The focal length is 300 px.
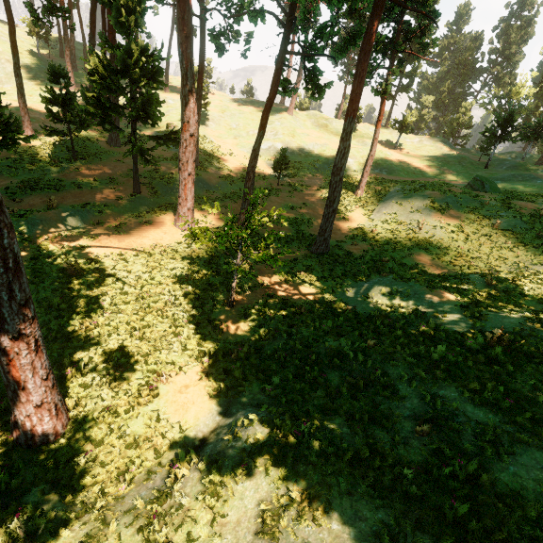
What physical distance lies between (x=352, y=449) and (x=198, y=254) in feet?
42.9

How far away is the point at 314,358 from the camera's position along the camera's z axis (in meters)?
10.1

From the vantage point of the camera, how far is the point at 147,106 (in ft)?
57.4

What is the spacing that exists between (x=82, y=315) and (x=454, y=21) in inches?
3689

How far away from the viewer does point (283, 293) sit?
15.1m

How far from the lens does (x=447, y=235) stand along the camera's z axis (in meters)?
21.1

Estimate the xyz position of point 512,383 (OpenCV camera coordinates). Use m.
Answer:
(6.39, 2.98, 8.12)

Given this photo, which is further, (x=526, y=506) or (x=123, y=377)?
(x=123, y=377)

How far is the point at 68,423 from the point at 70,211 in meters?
13.3

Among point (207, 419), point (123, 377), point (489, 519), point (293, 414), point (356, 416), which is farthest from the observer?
point (123, 377)

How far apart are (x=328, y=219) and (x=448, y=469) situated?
45.7 feet

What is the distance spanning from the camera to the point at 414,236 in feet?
70.1

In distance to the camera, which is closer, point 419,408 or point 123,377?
point 419,408

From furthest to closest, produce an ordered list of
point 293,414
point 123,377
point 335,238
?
point 335,238 → point 123,377 → point 293,414

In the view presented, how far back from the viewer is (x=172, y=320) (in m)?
12.3

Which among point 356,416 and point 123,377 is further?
point 123,377

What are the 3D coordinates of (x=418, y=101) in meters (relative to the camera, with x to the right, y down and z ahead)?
(35.09, -40.73, 74.25)

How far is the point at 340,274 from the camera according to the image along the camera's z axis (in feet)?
54.5

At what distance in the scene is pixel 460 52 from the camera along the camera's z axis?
226 feet

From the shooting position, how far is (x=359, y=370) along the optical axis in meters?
9.41

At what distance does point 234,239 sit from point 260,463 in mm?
8537

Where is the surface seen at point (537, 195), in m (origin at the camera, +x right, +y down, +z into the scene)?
(23.61, -6.70, 27.56)

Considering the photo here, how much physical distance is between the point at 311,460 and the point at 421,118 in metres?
76.6
